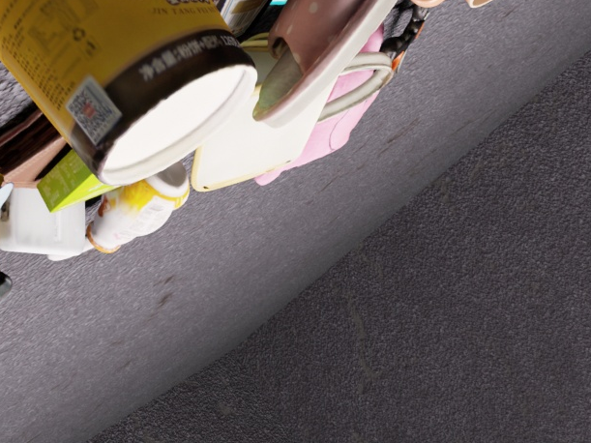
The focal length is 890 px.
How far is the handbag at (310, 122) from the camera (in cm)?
75.3
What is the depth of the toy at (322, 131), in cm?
89.3
